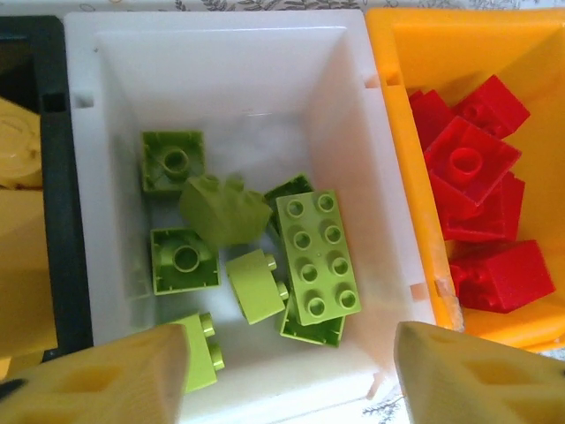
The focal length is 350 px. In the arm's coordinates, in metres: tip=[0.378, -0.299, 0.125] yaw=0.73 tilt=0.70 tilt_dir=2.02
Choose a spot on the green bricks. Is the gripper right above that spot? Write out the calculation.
Green bricks: pixel (316, 256)
Spot straight below the gripper: (257, 317)
Offset right in the picture ≈ 0.029 m
Offset up in the picture ≈ 0.028 m
Picture right, in the arm's axes = (cos(yaw), sin(yaw)) = (cos(0.73), sin(0.73)) = (0.745, 0.667)
Picture up, in the arm's axes = (-sin(yaw), cos(yaw)) = (-0.667, 0.745)
Move = offset right × picture right + offset up × picture up = 0.029 × (0.745, 0.667) + 0.028 × (-0.667, 0.745) = (0.003, 0.040) m
Goal = tip + move = (0.378, -0.299) + (0.003, 0.040) = (0.381, -0.259) m
Distance to move = √(0.003² + 0.040²) = 0.040 m
Lined up (within 0.02 m)? 0.040 ≥ 0.02, so no
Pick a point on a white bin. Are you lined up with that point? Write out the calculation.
White bin: pixel (221, 53)
Spot straight below the gripper: (257, 317)
Offset right in the picture ≈ -0.021 m
Offset up in the picture ≈ 0.111 m
Picture right, in the arm's axes = (cos(yaw), sin(yaw)) = (cos(0.73), sin(0.73)) = (0.745, 0.667)
Picture up, in the arm's axes = (-sin(yaw), cos(yaw)) = (-0.667, 0.745)
Move = offset right × picture right + offset up × picture up = -0.021 × (0.745, 0.667) + 0.111 × (-0.667, 0.745) = (-0.090, 0.069) m
Goal = tip + move = (0.378, -0.299) + (-0.090, 0.069) = (0.288, -0.230) m
Distance to move = √((-0.090)² + 0.069²) = 0.113 m
Lined up (within 0.02 m)? 0.113 ≥ 0.02, so no
